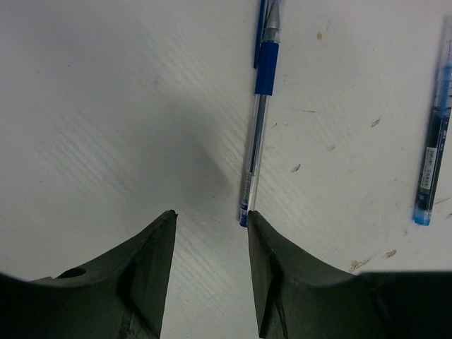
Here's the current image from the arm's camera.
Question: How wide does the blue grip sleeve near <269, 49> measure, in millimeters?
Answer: Probably around 11 millimeters.

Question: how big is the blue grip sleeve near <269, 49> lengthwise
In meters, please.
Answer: Roughly 0.029 meters.

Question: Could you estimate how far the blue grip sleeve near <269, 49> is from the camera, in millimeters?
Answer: It's about 157 millimeters away.

